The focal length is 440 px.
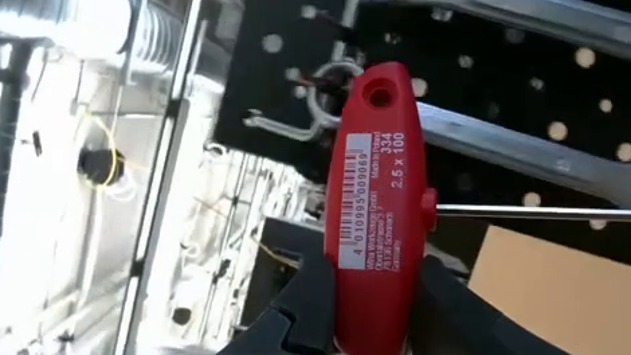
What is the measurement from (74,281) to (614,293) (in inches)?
102.68

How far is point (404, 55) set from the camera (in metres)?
0.141

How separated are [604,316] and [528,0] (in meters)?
0.579

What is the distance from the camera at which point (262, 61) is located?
0.141 meters

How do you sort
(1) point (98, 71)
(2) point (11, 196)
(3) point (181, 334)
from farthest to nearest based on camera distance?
(3) point (181, 334) → (1) point (98, 71) → (2) point (11, 196)

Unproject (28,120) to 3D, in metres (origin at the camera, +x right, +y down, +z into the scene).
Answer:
(-1.185, -0.234, 1.863)

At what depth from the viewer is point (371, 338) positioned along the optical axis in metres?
0.088

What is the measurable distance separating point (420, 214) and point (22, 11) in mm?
2044

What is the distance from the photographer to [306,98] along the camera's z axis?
0.139 metres

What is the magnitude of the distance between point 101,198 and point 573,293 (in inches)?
98.81

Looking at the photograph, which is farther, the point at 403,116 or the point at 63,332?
the point at 63,332

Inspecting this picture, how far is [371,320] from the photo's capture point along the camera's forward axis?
0.089m

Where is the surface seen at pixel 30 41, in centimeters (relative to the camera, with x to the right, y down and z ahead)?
(-112.5, -53.6, 179.4)

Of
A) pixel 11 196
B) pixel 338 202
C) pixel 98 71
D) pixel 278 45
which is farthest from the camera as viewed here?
pixel 98 71

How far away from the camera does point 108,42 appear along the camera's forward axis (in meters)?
2.193

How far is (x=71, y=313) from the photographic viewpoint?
2.461 metres

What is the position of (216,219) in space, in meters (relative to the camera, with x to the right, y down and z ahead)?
(-0.796, 0.346, 3.561)

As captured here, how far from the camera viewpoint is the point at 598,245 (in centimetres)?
15.0

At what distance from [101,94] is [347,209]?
8.733 ft

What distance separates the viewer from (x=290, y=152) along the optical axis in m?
0.143

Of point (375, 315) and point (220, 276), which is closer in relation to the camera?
point (375, 315)
